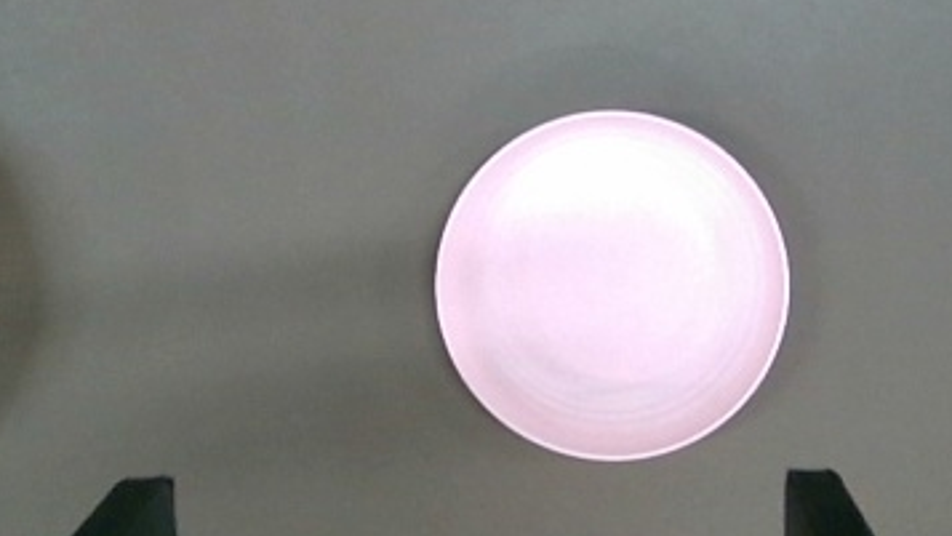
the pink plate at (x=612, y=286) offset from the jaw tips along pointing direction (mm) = 421
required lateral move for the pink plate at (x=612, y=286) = right
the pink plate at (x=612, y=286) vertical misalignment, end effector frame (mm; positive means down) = 87
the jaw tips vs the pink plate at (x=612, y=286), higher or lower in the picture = lower
